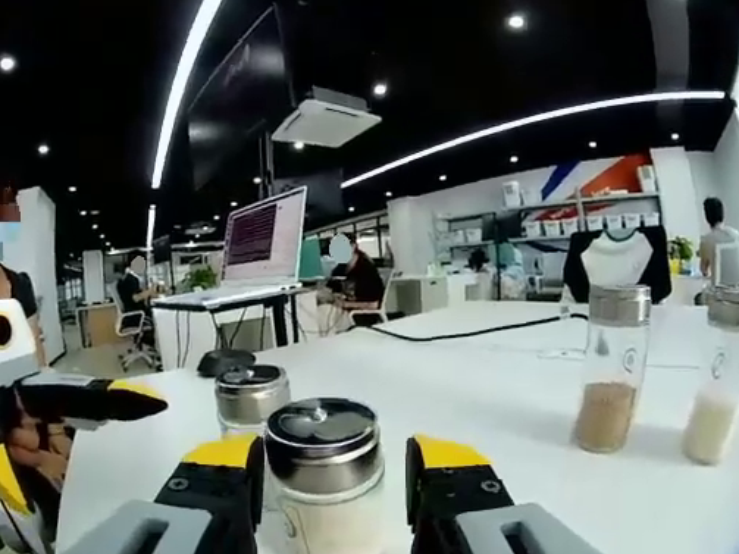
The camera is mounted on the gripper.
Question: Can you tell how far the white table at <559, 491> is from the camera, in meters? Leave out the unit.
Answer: 0.134

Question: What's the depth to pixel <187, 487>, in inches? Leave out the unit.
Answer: 2.2

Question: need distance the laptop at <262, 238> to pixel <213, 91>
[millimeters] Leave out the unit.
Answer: 516

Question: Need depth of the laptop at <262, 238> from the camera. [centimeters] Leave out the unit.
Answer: 78.0

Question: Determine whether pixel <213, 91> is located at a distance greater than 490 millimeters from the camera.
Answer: Yes

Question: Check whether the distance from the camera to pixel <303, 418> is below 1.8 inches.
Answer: No

